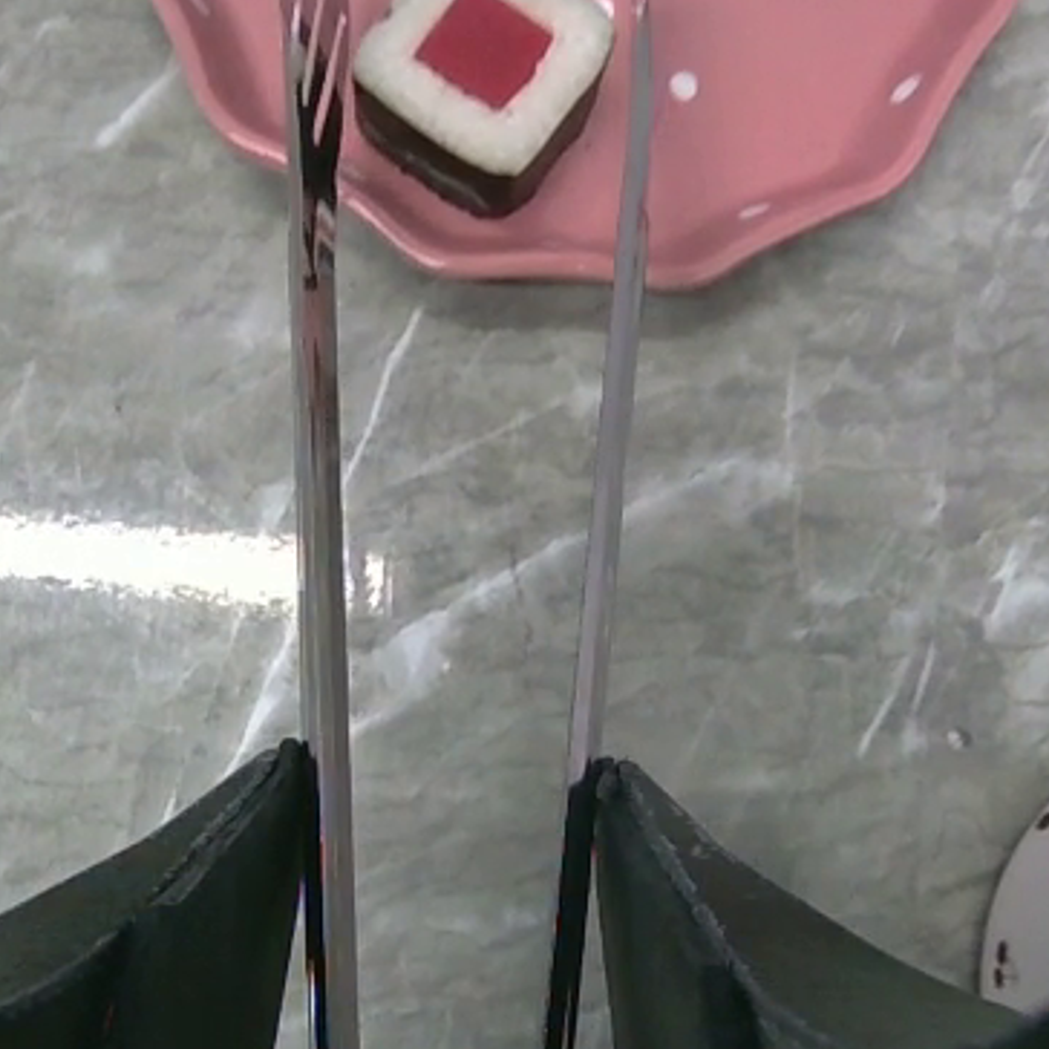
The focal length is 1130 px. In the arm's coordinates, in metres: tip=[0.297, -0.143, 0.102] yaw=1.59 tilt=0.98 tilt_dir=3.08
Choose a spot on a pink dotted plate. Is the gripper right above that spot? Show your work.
Pink dotted plate: at (817, 93)
Where the gripper would land: (419, 767)
Gap right in the image ≈ 0.085 m
Gap up in the image ≈ 0.149 m
Image right, in the arm's axes = (cos(yaw), sin(yaw)) = (cos(1.59), sin(1.59)) = (-0.019, 1.000)
Image up, in the arm's axes = (-sin(yaw), cos(yaw)) = (-1.000, -0.019)
Move = gap right × image right + gap up × image up = 0.085 × (-0.019, 1.000) + 0.149 × (-1.000, -0.019) = (-0.151, 0.082) m
Target = tip + move = (0.297, -0.143) + (-0.151, 0.082) = (0.146, -0.061) m
Distance to move = √((-0.151)² + 0.082²) = 0.172 m
Lined up (within 0.02 m)? 0.172 ≥ 0.02, so no
